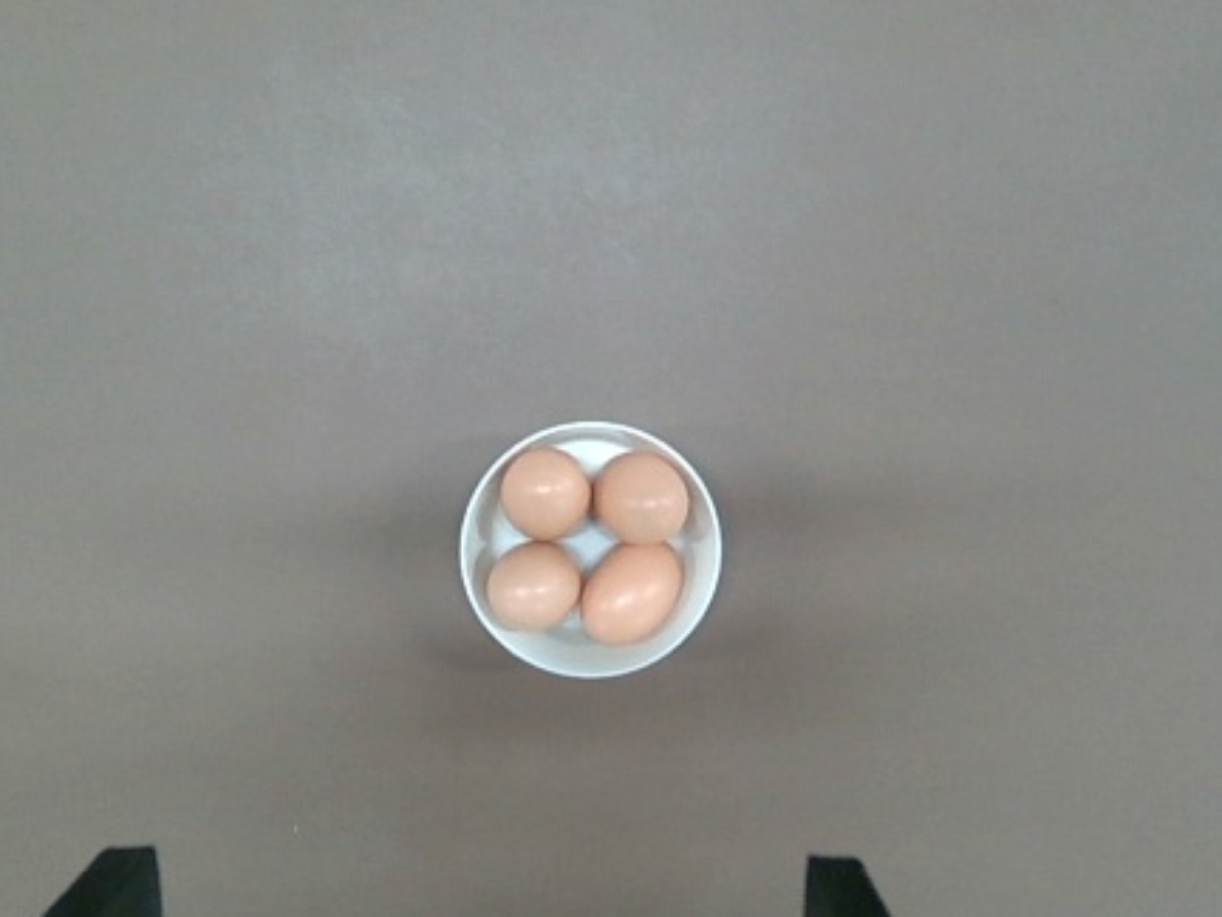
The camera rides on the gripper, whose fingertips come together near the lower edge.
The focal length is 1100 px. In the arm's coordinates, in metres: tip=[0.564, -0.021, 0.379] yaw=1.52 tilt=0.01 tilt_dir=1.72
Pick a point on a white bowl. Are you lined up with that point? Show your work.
White bowl: at (567, 652)
Going straight down, the gripper lands at: (524, 527)
Offset right in the picture ≈ 0.019 m
Offset up in the picture ≈ -0.061 m
Picture right, in the arm's axes = (cos(yaw), sin(yaw)) = (cos(1.52), sin(1.52)) = (0.051, 0.999)
Picture up, in the arm's axes = (-sin(yaw), cos(yaw)) = (-0.999, 0.051)
Move = offset right × picture right + offset up × picture up = 0.019 × (0.051, 0.999) + (-0.061) × (-0.999, 0.051) = (0.062, 0.016) m
New position = tip + move = (0.564, -0.021) + (0.062, 0.016) = (0.626, -0.005) m
Length of the move = √(0.062² + 0.016²) = 0.064 m
Lined up (within 0.02 m)? 0.064 ≥ 0.02, so no
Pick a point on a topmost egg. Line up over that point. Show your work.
Topmost egg: at (547, 482)
Going straight down, the gripper lands at: (524, 527)
Offset right in the picture ≈ 0.011 m
Offset up in the picture ≈ 0.022 m
Picture right, in the arm's axes = (cos(yaw), sin(yaw)) = (cos(1.52), sin(1.52)) = (0.051, 0.999)
Picture up, in the arm's axes = (-sin(yaw), cos(yaw)) = (-0.999, 0.051)
Move = offset right × picture right + offset up × picture up = 0.011 × (0.051, 0.999) + 0.022 × (-0.999, 0.051) = (-0.021, 0.012) m
New position = tip + move = (0.564, -0.021) + (-0.021, 0.012) = (0.543, -0.009) m
Length of the move = √((-0.021)² + 0.012²) = 0.024 m
Already lined up (within 0.02 m)? 0.024 ≥ 0.02, so no
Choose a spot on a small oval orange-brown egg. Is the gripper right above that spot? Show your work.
Small oval orange-brown egg: at (629, 595)
Going straight down, the gripper lands at: (524, 527)
Offset right in the picture ≈ 0.048 m
Offset up in the picture ≈ -0.033 m
Picture right, in the arm's axes = (cos(yaw), sin(yaw)) = (cos(1.52), sin(1.52)) = (0.051, 0.999)
Picture up, in the arm's axes = (-sin(yaw), cos(yaw)) = (-0.999, 0.051)
Move = offset right × picture right + offset up × picture up = 0.048 × (0.051, 0.999) + (-0.033) × (-0.999, 0.051) = (0.035, 0.046) m
New position = tip + move = (0.564, -0.021) + (0.035, 0.046) = (0.599, 0.025) m
Length of the move = √(0.035² + 0.046²) = 0.058 m
Lined up (within 0.02 m)? 0.058 ≥ 0.02, so no
